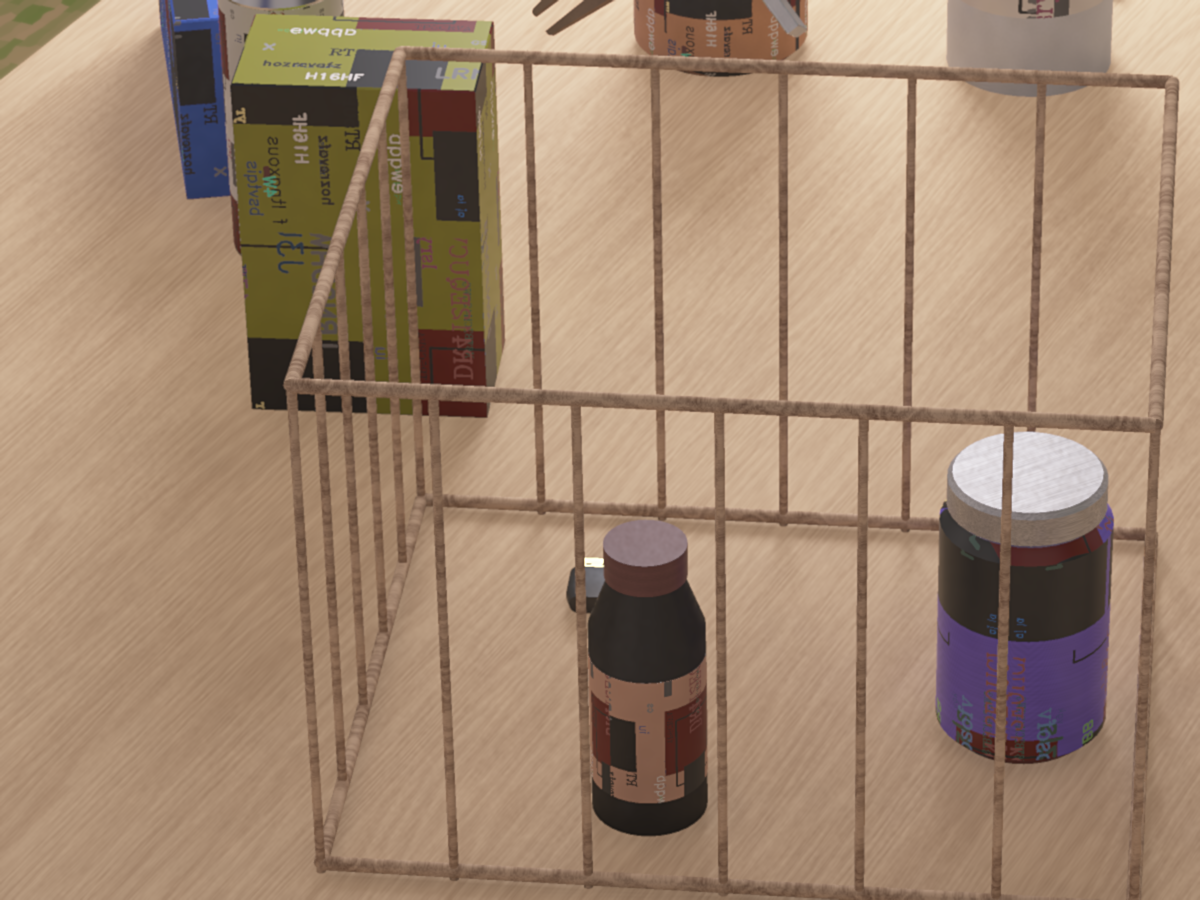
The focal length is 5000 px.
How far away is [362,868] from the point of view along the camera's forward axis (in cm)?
178.9

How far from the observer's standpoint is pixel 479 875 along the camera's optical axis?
178.4 centimetres

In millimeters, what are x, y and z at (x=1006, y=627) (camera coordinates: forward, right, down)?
(1702, 138, 60)

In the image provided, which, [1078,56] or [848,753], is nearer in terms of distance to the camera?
[848,753]

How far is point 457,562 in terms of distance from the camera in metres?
1.963

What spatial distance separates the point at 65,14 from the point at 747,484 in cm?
194.4

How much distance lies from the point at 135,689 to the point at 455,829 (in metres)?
0.176

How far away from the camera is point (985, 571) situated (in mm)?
1794

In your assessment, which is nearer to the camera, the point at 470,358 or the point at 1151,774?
the point at 1151,774

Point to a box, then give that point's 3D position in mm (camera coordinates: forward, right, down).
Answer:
(304, 181), at (2001, -118, -107)

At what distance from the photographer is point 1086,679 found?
71.82 inches

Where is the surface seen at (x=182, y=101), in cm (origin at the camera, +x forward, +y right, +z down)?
(218.6, -18.2, -15.2)

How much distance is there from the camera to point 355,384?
168.2 centimetres

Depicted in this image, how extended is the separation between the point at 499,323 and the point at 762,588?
203 millimetres

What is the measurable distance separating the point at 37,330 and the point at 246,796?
13.93 inches

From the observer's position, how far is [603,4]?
2.035 m

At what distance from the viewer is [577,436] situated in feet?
5.517

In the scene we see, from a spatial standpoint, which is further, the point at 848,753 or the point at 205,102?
the point at 205,102
